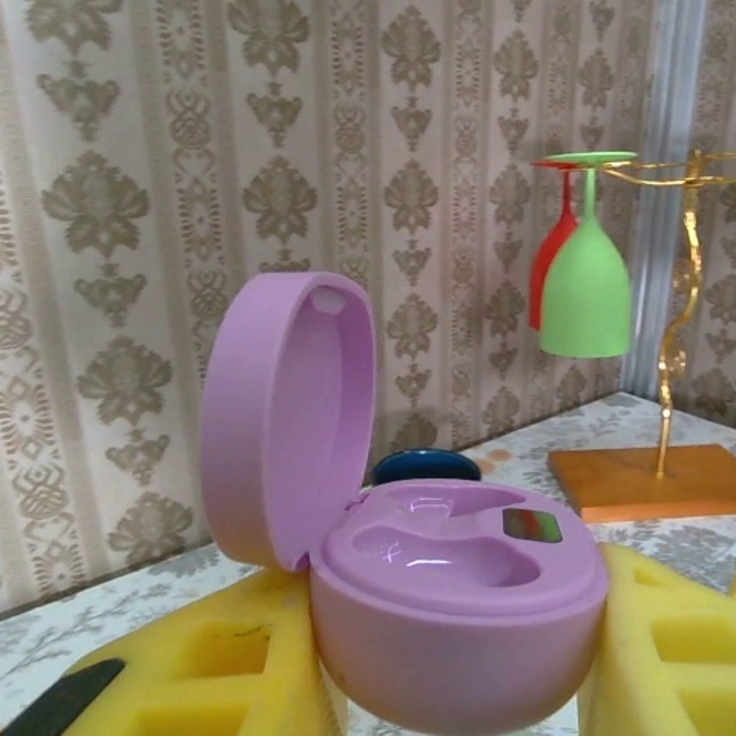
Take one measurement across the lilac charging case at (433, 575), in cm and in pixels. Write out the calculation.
Actual size ≈ 5.7 cm
Opposite edges: (214, 344), (558, 707)
Apparent size = √((558 − 214)² + (707 − 344)²) = 500 px
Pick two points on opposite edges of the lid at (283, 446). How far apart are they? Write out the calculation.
Actual size ≈ 3.5 cm
Opposite edges: (270, 564), (303, 273)
Apparent size = √((303 − 270)² + (564 − 273)²) = 293 px
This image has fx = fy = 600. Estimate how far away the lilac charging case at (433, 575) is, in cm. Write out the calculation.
Distance from the camera = focal length × actual size / apparent size = 600 × 5.7 / 500 = 6.8 cm
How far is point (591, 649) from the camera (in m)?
0.071
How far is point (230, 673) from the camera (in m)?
0.069
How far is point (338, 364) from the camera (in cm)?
10.5
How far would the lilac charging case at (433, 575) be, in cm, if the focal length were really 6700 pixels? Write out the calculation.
Distance from the camera = focal length × actual size / apparent size = 6700 × 5.7 / 500 = 76.4 cm
